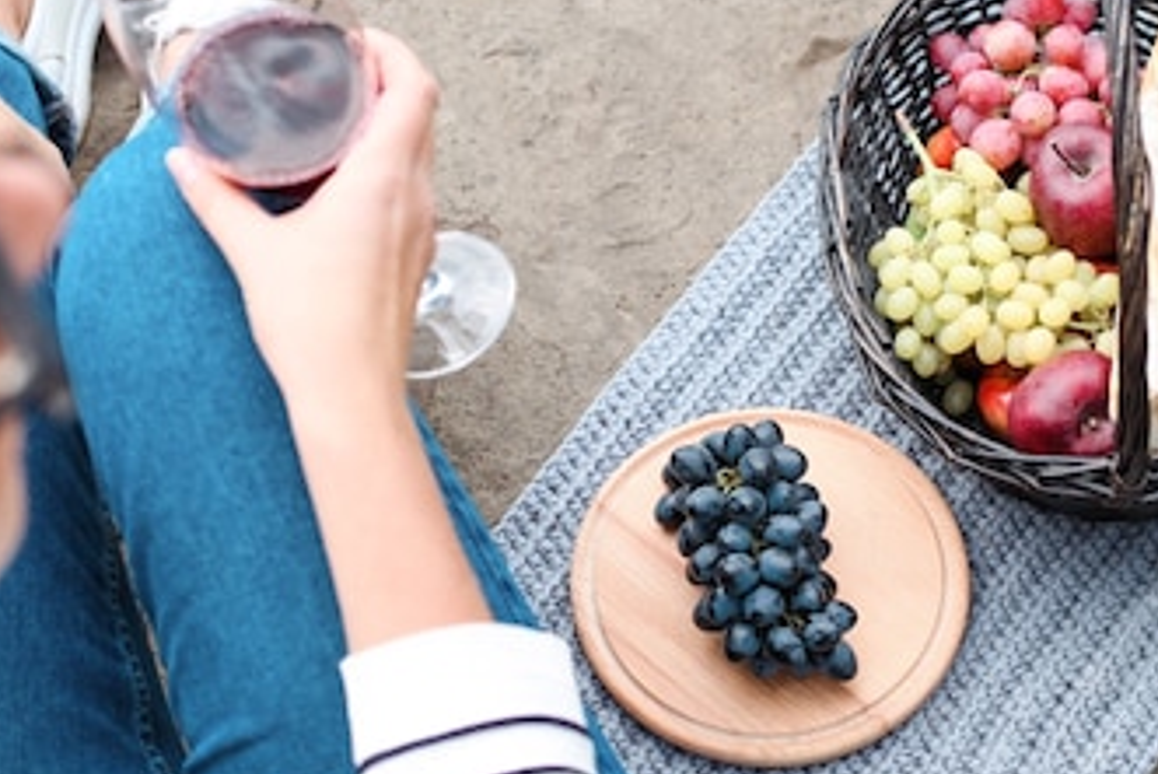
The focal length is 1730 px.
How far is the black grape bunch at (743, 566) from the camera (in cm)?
135.0
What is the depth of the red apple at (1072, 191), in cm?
135.4
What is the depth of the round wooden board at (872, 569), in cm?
141.5
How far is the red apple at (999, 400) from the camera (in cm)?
135.8
